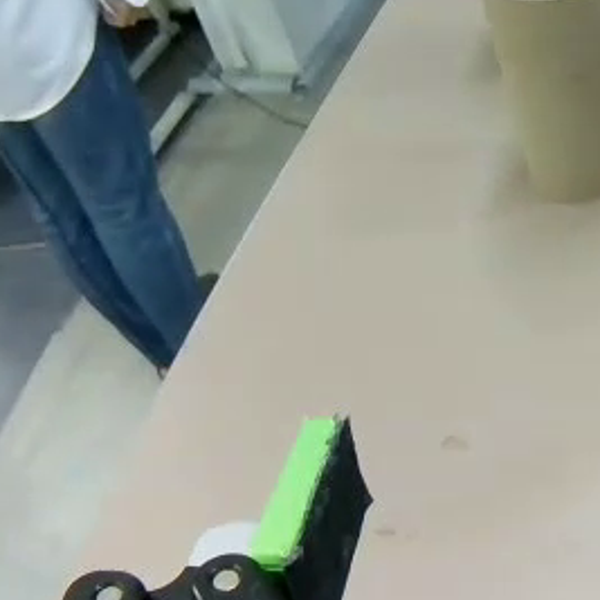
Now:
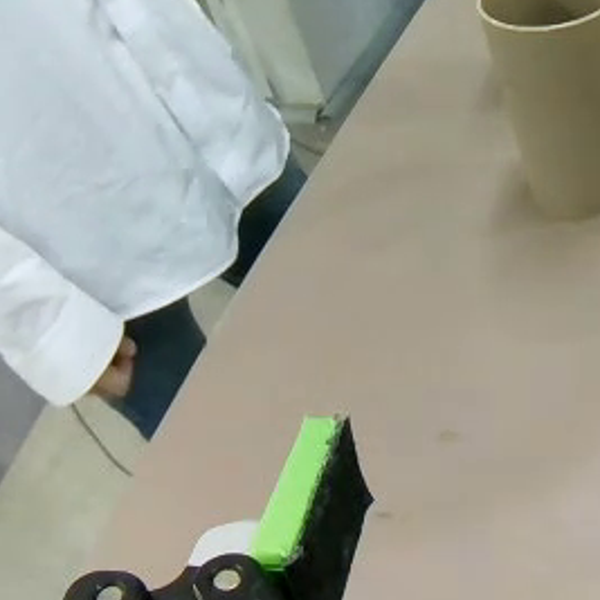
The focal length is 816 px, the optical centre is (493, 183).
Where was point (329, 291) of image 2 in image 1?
[315, 281]
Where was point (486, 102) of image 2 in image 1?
[478, 74]
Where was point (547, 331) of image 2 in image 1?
[552, 324]
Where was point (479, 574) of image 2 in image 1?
[490, 594]
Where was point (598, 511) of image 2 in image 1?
out of view
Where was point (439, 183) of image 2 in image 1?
[430, 162]
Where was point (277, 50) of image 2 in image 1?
[252, 19]
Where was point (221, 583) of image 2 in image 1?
on the gripper
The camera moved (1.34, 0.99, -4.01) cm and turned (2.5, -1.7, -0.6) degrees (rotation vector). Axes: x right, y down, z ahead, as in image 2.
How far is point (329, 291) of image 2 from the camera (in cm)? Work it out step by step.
In image 1: (315, 281)
Lens distortion: small
With the camera's turn undone = (315, 281) rotated by (-2.5, 1.7, 0.6) degrees = (338, 315)
Shift in y = 315 − 291 = 24 px
Pixels from centre = 315 − 183 = 132 px
Depth = (focal length × move down − pixels from centre × move ahead) / shift = (816 × 0.99 − 132 × (-4.01)) / 24 = (807.84 − (-529.32)) / 24 = 1337.16 / 24 = 55.7 cm
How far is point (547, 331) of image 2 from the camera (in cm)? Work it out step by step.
In image 1: (552, 324)
Lens distortion: small
With the camera's turn undone = (552, 324) rotated by (-2.5, 1.7, 0.6) degrees = (575, 362)
Shift in y = 362 − 331 = 31 px
Pixels from centre = 362 − 183 = 179 px
Depth = (focal length × move down − pixels from centre × move ahead) / shift = (816 × 0.99 − 179 × (-4.01)) / 31 = (807.84 − (-717.79)) / 31 = 1525.63 / 31 = 49.2 cm
